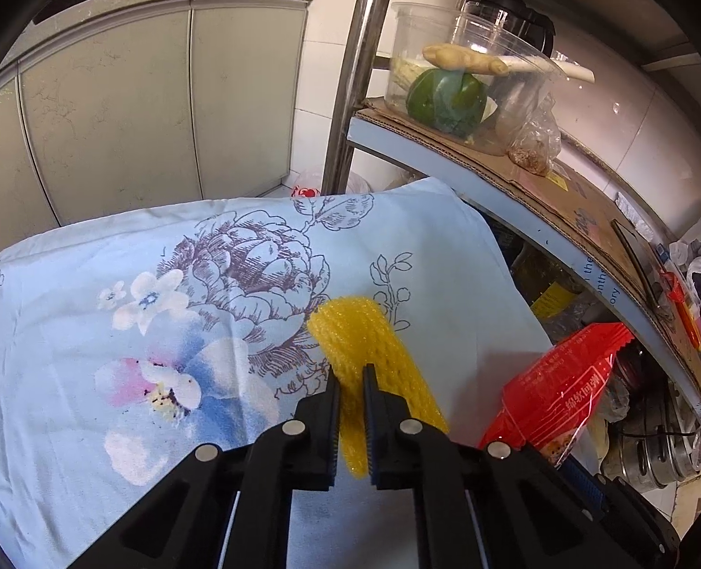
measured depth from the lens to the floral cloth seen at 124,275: 14.5 cm
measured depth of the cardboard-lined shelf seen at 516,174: 28.0 cm
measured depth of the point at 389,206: 19.7 cm
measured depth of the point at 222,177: 74.9 cm
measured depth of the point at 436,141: 28.7 cm
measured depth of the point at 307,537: 8.5 cm
